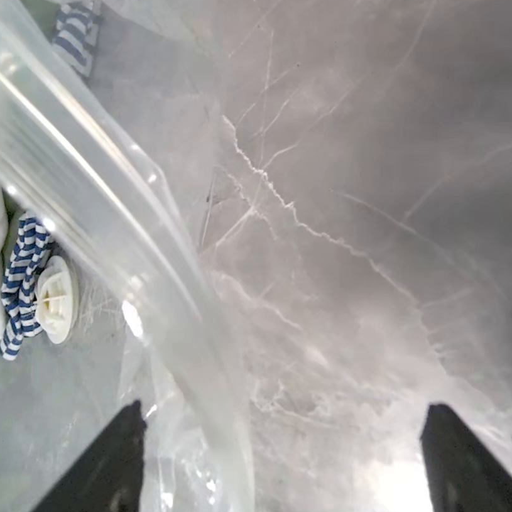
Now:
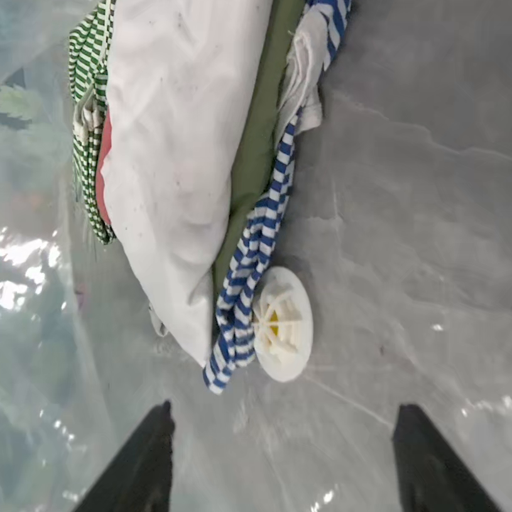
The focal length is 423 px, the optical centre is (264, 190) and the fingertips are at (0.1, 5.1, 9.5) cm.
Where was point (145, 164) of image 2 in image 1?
out of view
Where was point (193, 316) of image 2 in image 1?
out of view
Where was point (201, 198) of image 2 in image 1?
out of view
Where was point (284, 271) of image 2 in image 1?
[58, 258]
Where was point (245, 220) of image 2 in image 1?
[19, 222]
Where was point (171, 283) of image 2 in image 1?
out of view
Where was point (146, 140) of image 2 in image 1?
out of view
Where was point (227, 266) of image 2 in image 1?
[8, 258]
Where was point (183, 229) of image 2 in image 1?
out of view
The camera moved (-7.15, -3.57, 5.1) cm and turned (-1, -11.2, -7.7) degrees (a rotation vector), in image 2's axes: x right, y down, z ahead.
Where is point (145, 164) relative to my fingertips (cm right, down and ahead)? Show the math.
Match in image 1: out of view, so can't triangulate
Depth: about 24.5 cm
Right of the camera = (x - centre x) * depth / focal length = (145 - 264) * 24.5 / 423 = -6.9 cm
Down from the camera = (y - centre y) * depth / focal length = (164 - 190) * 24.5 / 423 = -1.5 cm
From the fingertips = (right, down, depth) - fingertips = (-6.9, -1.5, 24.5) - (0.1, 5.1, 9.5) = (-7.0, -6.6, 15.0) cm
Between the fingers? no
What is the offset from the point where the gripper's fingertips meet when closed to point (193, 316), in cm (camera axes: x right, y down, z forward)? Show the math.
Match in image 1: out of view, so can't triangulate
Depth: about 22.9 cm
Right of the camera: about -3.9 cm
Down from the camera: about 6.4 cm
From the fingertips = (right, down, depth) - fingertips = (-3.9, 6.4, 22.9) - (0.1, 5.1, 9.5) = (-4.0, 1.3, 13.4) cm
Between the fingers? no
